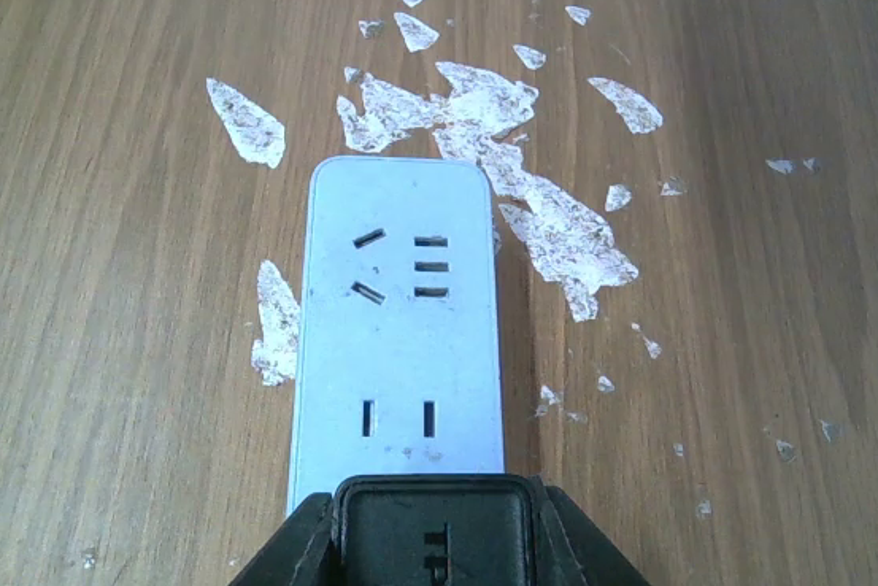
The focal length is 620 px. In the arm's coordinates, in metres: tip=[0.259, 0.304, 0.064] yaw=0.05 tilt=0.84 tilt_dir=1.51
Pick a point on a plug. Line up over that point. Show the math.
Plug: at (399, 337)
Spot straight below the gripper: (434, 525)
Offset right in the picture ≈ -0.004 m
Offset up in the picture ≈ 0.040 m
Picture right, in the arm's axes = (cos(yaw), sin(yaw)) = (cos(0.05), sin(0.05)) = (0.999, 0.050)
Picture up, in the arm's axes = (-sin(yaw), cos(yaw)) = (-0.050, 0.999)
Move = offset right · picture right + offset up · picture up = -0.004 · (0.999, 0.050) + 0.040 · (-0.050, 0.999) = (-0.006, 0.040) m
Goal = tip + move = (0.259, 0.304) + (-0.006, 0.040) = (0.253, 0.344) m
Length of the move = √((-0.006)² + 0.040²) = 0.040 m
Lined up before moving (within 0.02 m)? 0.040 ≥ 0.02, so no
